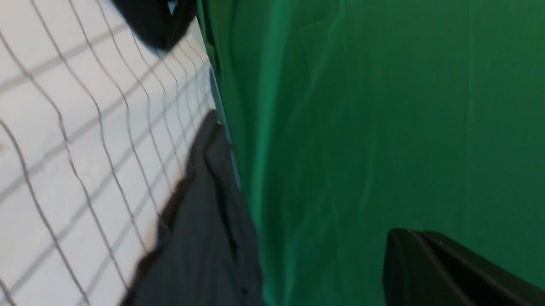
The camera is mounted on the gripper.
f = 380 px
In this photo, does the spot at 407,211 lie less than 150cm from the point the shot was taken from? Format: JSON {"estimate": true}
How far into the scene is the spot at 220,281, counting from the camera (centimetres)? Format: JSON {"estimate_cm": 48.8}
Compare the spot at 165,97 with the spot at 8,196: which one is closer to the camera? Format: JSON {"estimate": "spot at 8,196"}
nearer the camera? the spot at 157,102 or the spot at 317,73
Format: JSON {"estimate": "spot at 157,102"}
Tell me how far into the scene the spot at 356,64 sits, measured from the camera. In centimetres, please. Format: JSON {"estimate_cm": 60.6}
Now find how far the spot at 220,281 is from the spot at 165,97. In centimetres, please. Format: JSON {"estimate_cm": 24.6}
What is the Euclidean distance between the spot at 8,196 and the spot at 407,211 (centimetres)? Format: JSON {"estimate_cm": 67.2}
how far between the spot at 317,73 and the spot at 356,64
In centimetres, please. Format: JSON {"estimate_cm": 6.3}
